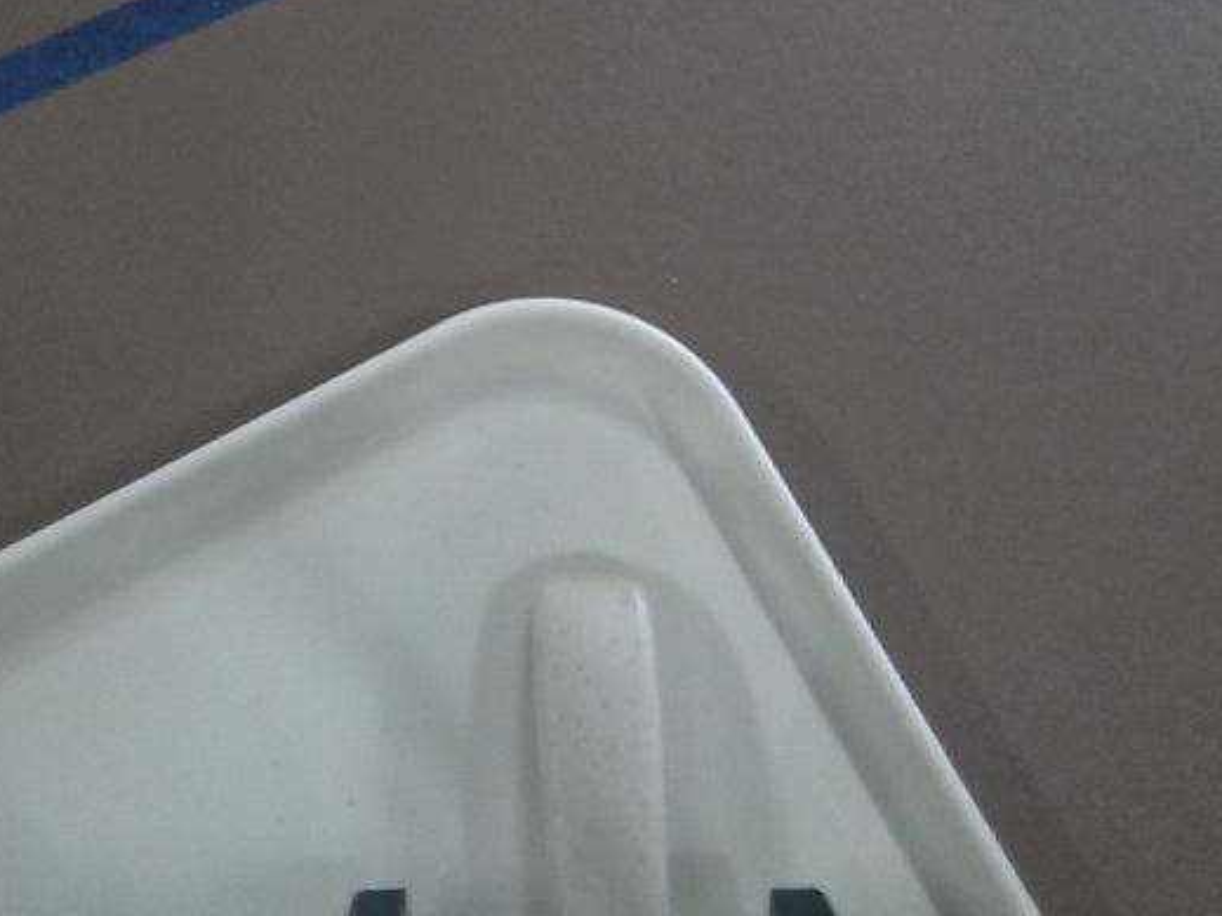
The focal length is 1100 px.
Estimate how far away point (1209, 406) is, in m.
0.186
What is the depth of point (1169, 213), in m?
0.193
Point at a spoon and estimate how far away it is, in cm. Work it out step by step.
Position in the image: (589, 728)
Endpoints: (533, 748), (663, 741)
Apparent span = sqrt((663 - 533)^2 + (748 - 741)^2) = 130 px
Physical span ≈ 1.9 cm
Depth = focal length * physical span / apparent span = 1100 * 1.9 / 130 = 16.1 cm
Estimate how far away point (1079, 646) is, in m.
0.176
